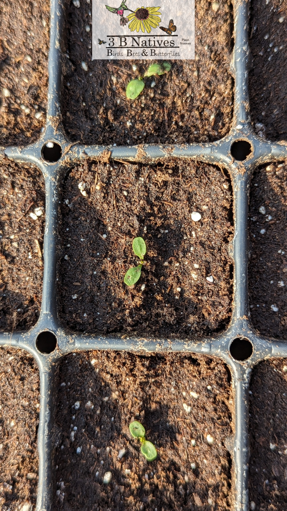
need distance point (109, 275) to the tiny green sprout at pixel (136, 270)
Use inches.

0.3 inches

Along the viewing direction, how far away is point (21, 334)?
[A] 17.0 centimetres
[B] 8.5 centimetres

[B] 8.5 centimetres

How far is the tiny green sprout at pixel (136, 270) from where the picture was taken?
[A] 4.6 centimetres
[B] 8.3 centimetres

[B] 8.3 centimetres

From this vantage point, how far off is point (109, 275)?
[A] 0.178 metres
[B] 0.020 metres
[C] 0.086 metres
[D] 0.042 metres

[C] 0.086 metres

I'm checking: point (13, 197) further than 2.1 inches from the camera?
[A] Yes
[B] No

[A] Yes

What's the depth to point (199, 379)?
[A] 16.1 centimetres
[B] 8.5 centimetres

[B] 8.5 centimetres

